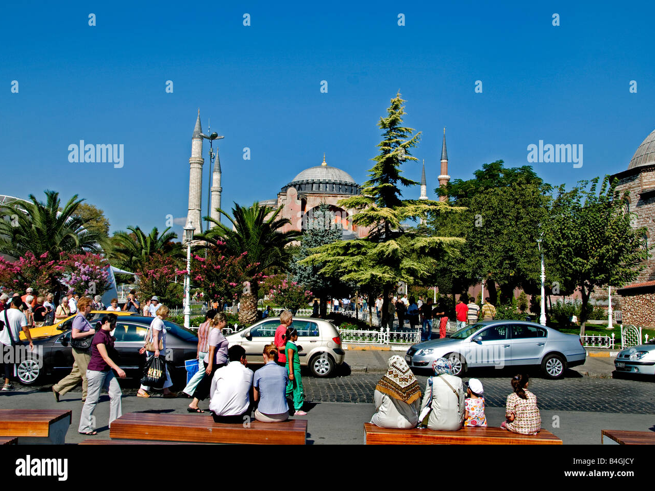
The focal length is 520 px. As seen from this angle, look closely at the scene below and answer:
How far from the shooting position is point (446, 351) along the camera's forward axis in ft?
40.6

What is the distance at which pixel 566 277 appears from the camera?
64.4 ft

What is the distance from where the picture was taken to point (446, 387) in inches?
233

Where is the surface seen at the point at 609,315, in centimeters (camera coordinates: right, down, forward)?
(1409, 348, 2583)

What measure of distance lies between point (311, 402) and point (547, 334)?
6678 mm

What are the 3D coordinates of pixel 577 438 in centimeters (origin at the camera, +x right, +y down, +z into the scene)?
(352, 272, 727)

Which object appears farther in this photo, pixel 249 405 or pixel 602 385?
pixel 602 385

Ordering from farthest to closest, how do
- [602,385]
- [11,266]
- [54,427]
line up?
[11,266] > [602,385] > [54,427]

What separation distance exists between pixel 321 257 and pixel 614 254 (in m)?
10.4

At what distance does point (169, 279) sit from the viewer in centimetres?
2507

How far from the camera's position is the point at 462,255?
31.4 m

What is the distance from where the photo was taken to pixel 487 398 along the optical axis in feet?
33.3

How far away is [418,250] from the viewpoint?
1905 cm

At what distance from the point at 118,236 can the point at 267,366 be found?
128 ft

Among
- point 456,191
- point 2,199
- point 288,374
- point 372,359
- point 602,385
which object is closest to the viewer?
point 288,374

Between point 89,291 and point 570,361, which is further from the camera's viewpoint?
point 89,291

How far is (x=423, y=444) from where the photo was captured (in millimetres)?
4943

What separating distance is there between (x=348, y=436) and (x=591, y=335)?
15.9 metres

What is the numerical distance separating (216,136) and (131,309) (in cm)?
4228

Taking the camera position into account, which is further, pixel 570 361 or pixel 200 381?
pixel 570 361

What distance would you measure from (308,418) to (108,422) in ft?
9.90

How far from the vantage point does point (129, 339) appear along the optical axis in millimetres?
10642

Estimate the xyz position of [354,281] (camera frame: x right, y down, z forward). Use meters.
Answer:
(1.09, 1.47, 21.04)
